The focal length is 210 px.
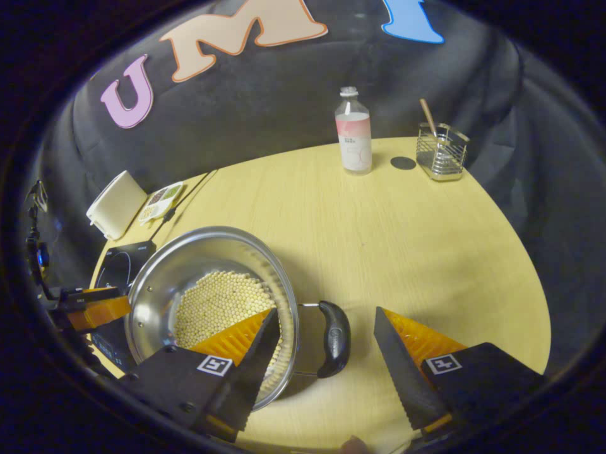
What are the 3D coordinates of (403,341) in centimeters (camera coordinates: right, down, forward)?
(5.4, 7.4, 8.6)

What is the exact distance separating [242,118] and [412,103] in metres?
0.435

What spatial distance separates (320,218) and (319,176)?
0.442 ft

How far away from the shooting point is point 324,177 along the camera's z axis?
40.9 cm

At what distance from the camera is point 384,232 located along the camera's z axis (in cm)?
28.0

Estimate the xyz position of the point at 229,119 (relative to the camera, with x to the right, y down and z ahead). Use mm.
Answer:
(-201, -316, 436)

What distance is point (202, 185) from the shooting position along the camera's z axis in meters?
0.535

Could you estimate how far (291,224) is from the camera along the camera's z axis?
1.113 feet

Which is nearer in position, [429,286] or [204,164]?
[429,286]

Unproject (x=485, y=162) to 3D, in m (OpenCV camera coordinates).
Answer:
(0.607, -0.261, 0.447)

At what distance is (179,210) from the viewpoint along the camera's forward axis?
47.9 centimetres

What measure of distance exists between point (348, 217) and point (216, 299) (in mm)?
254

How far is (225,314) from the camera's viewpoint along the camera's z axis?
0.248m

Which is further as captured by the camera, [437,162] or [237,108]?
[237,108]

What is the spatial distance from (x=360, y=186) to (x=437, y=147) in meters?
0.172

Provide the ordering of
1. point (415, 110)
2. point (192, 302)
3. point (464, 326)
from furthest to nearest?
point (415, 110), point (192, 302), point (464, 326)

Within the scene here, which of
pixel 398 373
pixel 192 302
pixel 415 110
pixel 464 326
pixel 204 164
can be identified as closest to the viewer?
pixel 398 373

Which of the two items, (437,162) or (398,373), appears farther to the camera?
(437,162)

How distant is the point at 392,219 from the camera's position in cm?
29.2

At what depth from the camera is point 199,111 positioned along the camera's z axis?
0.400m

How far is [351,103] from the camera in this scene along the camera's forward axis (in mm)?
284

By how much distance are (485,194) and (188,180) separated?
81.3 centimetres

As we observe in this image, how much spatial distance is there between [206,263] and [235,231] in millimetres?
96
